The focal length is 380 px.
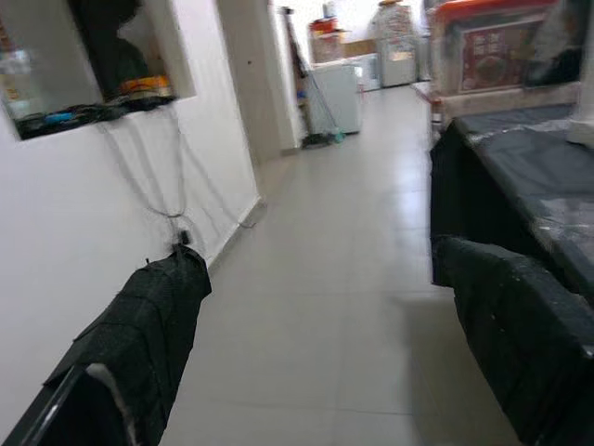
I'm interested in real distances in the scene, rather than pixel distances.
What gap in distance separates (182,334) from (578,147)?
742 mm

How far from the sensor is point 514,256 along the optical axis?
0.079 metres

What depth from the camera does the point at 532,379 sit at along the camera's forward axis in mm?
69

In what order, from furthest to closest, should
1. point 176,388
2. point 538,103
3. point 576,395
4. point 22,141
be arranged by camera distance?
point 538,103 → point 22,141 → point 176,388 → point 576,395

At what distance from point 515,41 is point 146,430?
1448mm

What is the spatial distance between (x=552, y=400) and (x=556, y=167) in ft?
2.030

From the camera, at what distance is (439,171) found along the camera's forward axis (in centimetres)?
105.5

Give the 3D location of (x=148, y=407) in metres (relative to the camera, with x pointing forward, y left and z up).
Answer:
(0.071, 0.028, -0.035)

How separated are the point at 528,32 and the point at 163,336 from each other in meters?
1.451

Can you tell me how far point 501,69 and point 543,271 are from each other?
139.1 centimetres

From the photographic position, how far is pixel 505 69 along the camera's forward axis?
1.220m

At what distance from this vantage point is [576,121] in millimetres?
652

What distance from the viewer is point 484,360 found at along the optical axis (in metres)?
0.084

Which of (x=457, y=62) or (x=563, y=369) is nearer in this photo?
(x=563, y=369)

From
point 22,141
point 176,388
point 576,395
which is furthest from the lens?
point 22,141

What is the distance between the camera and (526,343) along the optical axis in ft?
0.231

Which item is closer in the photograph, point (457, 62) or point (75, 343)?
point (75, 343)

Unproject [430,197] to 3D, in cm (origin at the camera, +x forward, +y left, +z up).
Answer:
(114.0, -39.7, 6.7)

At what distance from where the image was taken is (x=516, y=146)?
684 mm

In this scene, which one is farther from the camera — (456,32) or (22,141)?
(456,32)

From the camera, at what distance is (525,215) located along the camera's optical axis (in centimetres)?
48.6

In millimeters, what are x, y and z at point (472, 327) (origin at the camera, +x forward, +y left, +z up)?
(89, -41, -25)

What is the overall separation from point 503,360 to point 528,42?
1.417 meters
